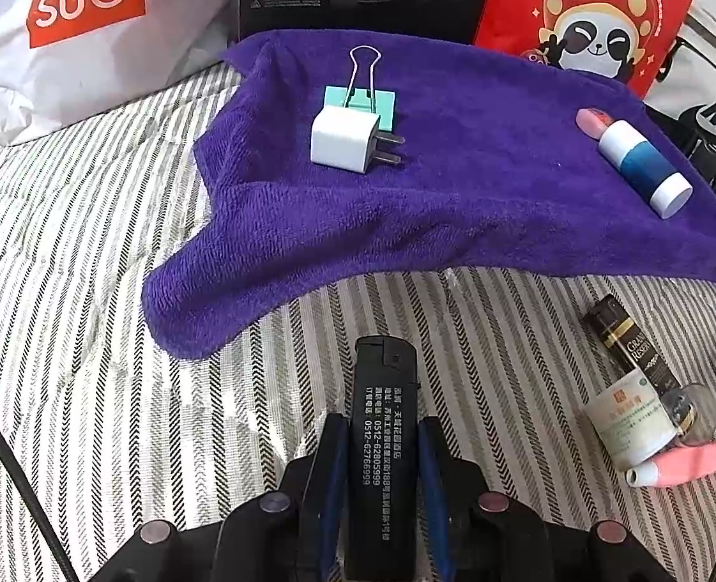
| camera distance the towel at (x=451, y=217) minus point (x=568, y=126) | -13.1 cm |
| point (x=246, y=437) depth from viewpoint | 12.0 cm |
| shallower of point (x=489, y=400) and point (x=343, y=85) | point (x=489, y=400) |
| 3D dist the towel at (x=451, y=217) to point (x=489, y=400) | 7.0 cm |
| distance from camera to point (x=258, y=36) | 23.2 cm |
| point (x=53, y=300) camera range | 14.2 cm |
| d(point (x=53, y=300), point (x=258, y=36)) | 21.6 cm |
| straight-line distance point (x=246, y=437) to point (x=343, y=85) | 23.7 cm |
